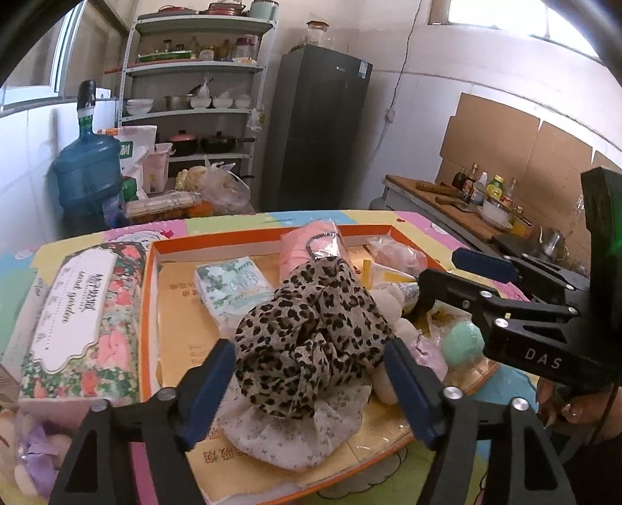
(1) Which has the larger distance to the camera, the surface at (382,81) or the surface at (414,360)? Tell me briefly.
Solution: The surface at (382,81) is further.
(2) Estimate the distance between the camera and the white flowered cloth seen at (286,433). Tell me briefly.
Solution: It's 4.0 inches away.
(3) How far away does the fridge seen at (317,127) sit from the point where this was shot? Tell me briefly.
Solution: Estimated at 64.9 inches.
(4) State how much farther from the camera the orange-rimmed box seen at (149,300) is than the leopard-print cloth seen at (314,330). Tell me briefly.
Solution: 1.1 inches farther.
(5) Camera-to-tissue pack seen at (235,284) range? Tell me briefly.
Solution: Roughly 7.6 inches from the viewpoint.
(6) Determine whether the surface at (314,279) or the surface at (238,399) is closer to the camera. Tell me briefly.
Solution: The surface at (238,399) is the nearer one.
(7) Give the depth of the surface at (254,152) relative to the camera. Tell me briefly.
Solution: The camera is 77.0 inches from the surface at (254,152).
